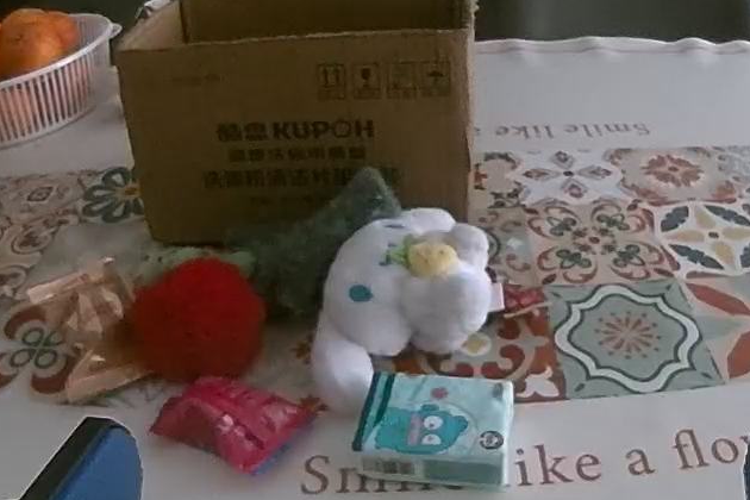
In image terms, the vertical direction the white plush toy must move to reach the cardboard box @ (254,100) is up.
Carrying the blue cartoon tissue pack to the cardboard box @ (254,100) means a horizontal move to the left in the frame.
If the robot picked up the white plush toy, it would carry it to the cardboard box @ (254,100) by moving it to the left in the frame.
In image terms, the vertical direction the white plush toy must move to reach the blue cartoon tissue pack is down.
